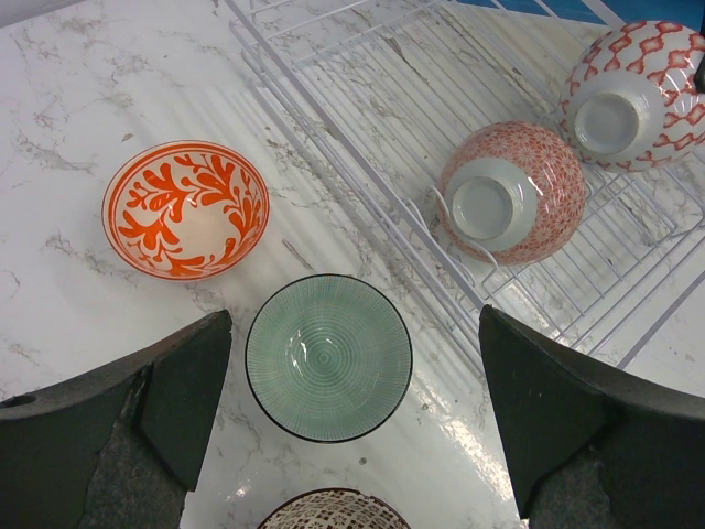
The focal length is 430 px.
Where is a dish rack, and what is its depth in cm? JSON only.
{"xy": [378, 87], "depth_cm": 46.2}
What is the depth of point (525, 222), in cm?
30.8
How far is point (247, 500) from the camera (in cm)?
29.8
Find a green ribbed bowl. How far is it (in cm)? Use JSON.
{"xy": [328, 344], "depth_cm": 33.5}
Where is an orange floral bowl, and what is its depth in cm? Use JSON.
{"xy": [187, 204], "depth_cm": 35.4}
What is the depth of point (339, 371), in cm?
32.9
